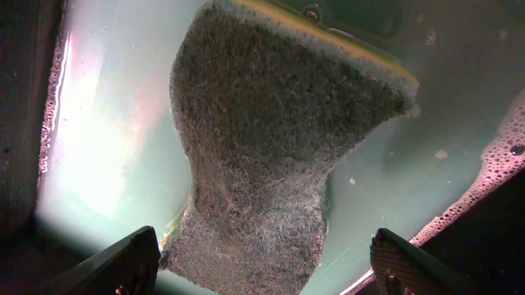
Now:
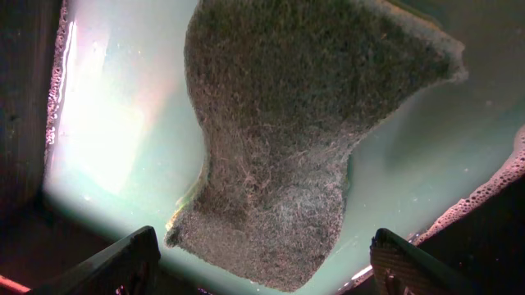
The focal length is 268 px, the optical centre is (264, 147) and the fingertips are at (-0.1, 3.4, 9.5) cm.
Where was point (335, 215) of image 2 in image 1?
[316, 235]
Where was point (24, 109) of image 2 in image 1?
[18, 141]
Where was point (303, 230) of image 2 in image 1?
[286, 251]
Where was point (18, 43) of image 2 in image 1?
[14, 83]
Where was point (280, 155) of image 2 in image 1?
[259, 183]
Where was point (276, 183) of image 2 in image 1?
[257, 209]
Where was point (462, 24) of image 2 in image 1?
[421, 59]
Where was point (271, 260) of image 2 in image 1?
[258, 281]
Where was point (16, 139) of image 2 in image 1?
[10, 169]
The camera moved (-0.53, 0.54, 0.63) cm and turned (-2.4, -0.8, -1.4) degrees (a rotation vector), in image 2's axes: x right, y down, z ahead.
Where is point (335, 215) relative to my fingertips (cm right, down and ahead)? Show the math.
Same point in image 1: (316, 235)
Lens distortion: small
Without the rotation = (316, 235) rotated by (2.4, 0.8, 1.4) degrees = (317, 224)
Parallax in x = 317 - 335 = -18 px
Pixels from centre = 317 - 264 = 53 px
Depth = (focal length * move right - pixels from centre * move ahead) / parallax = (268 * (-0.53) - 53 * 0.63) / (-18) = (-142.04 - 33.39) / (-18) = -175.43 / (-18) = 9.7 cm
Right of the camera = (x - centre x) * depth / focal length = (335 - 264) * 9.7 / 268 = 2.6 cm
Down from the camera = (y - centre y) * depth / focal length = (215 - 147) * 9.7 / 268 = 2.5 cm
Offset = (right, down, depth) - fingertips = (2.6, 2.5, 9.7) - (-0.1, 3.4, 9.5) = (2.7, -0.9, 0.2) cm
Between the fingers? maybe
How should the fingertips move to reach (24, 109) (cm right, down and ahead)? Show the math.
Same point in image 1: (18, 141)
Lens distortion: small
Without the rotation = (18, 141) rotated by (2.4, 0.8, 1.4) degrees = (25, 124)
Parallax in y = 124 - 109 = 15 px
Pixels from centre = 124 - 147 = -23 px
Depth = (focal length * move down - pixels from centre * move ahead) / parallax = (268 * 0.54 - (-23) * 0.63) / 15 = (144.72 - (-14.49)) / 15 = 159.21 / 15 = 10.6 cm
Right of the camera = (x - centre x) * depth / focal length = (24 - 264) * 10.6 / 268 = -9.5 cm
Down from the camera = (y - centre y) * depth / focal length = (109 - 147) * 10.6 / 268 = -1.5 cm
Offset = (right, down, depth) - fingertips = (-9.5, -1.5, 10.6) - (-0.1, 3.4, 9.5) = (-9.4, -4.9, 1.1) cm
Between the fingers? no
